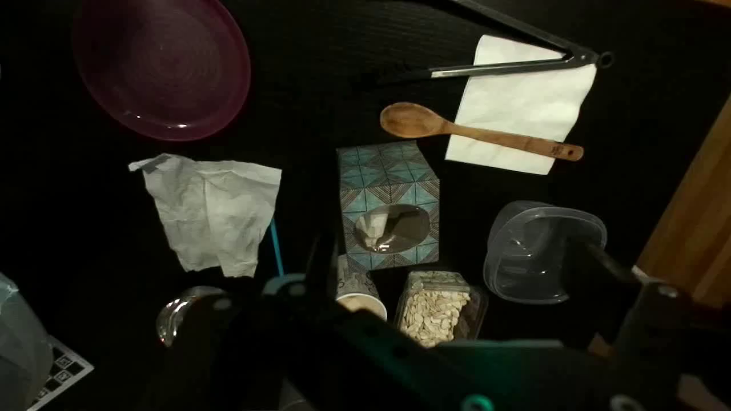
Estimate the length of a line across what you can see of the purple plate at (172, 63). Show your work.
Actual size ≈ 18.7 cm
Edge pixels: (79, 71), (250, 71)
Size in the image = 250 − 79 = 171 px
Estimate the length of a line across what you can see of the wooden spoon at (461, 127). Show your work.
Actual size ≈ 25.2 cm
Edge pixels: (379, 116), (554, 140)
Size in the image = √((554 − 379)² + (140 − 116)²) = 177 px
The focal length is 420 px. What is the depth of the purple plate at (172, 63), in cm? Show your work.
Distance from the camera = focal length × actual size ÷ size in the image = 420 × 18.7 ÷ 171 = 45.9 cm
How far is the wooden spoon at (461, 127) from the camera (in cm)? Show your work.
Distance from the camera = focal length × actual size ÷ size in the image = 420 × 25.2 ÷ 177 = 59.8 cm
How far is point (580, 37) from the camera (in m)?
0.529
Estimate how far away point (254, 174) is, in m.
0.552
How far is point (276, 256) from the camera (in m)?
0.634
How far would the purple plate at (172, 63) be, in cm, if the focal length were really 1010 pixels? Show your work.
Distance from the camera = focal length × actual size ÷ size in the image = 1010 × 18.7 ÷ 171 = 110.5 cm
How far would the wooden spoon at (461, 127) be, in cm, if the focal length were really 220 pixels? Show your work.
Distance from the camera = focal length × actual size ÷ size in the image = 220 × 25.2 ÷ 177 = 31.3 cm
